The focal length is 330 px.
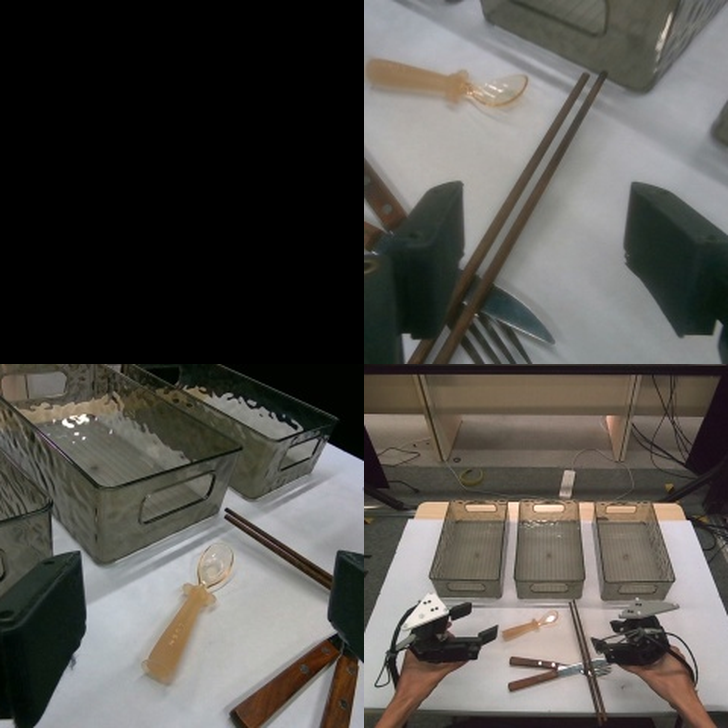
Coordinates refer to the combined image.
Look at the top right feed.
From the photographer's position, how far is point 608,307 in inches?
6.41

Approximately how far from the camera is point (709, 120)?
213mm

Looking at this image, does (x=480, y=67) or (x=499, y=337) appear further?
(x=480, y=67)

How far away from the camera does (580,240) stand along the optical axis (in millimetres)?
179

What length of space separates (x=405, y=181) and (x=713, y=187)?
181mm

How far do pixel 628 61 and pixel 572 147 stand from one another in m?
0.062

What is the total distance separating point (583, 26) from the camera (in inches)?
8.15

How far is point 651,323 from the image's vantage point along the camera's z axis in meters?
0.159

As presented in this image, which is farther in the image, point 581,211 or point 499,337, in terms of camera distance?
point 581,211

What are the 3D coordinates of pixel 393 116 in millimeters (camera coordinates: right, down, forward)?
(-109, -47, 226)

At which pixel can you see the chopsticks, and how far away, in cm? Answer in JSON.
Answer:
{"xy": [528, 197], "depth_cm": 19.0}

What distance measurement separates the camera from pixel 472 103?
0.748 feet

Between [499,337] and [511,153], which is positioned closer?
[499,337]

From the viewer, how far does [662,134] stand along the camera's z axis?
20.9 cm

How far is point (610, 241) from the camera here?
0.178 meters

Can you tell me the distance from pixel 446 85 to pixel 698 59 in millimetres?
176

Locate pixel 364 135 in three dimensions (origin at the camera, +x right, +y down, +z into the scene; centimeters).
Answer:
(-12.6, -3.2, 21.9)

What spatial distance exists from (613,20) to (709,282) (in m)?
0.162
